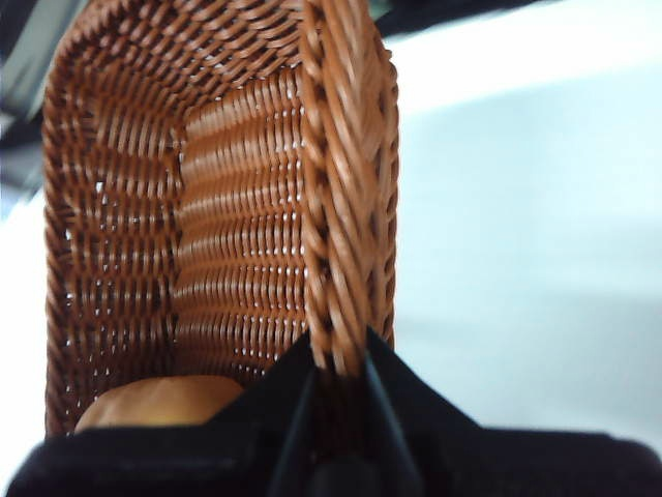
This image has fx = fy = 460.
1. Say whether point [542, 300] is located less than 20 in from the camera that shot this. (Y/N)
Y
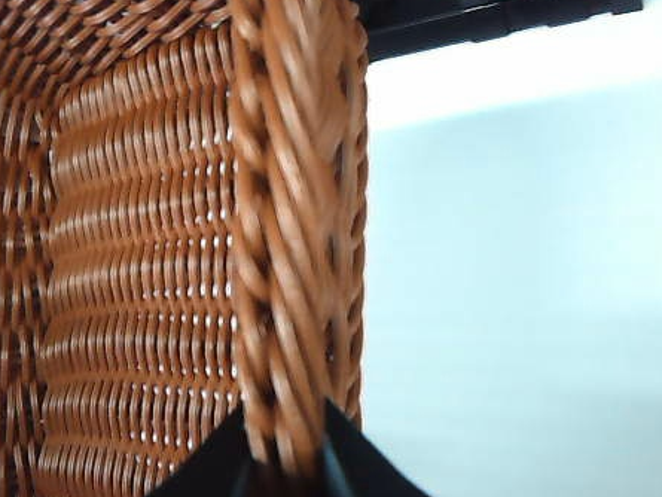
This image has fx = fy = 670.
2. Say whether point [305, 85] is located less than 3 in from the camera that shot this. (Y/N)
N
